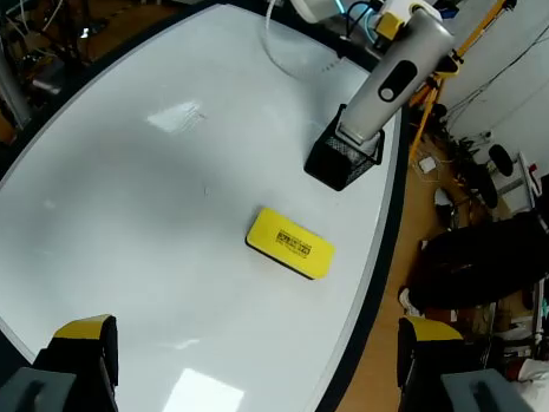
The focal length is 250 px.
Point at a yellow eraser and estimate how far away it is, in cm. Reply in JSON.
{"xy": [281, 240], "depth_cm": 30.1}
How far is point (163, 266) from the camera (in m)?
0.278
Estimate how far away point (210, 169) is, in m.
0.336
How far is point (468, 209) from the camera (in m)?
1.681
